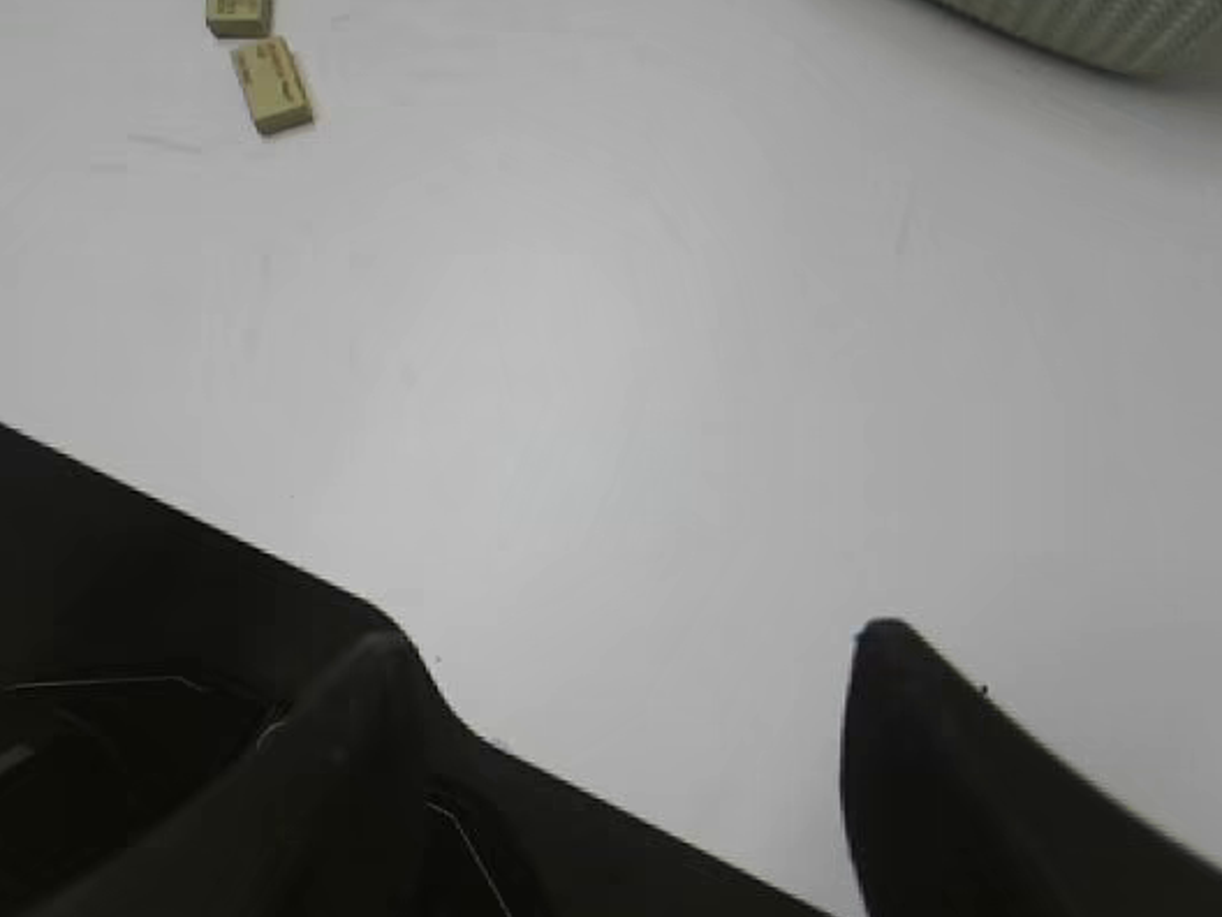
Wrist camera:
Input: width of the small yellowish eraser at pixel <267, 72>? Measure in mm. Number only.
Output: 21
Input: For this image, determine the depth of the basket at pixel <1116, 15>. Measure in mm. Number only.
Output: 404
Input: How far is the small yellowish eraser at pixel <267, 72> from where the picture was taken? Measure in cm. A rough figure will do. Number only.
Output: 43
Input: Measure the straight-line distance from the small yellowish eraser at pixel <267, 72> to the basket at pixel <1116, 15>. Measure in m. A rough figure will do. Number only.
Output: 0.31
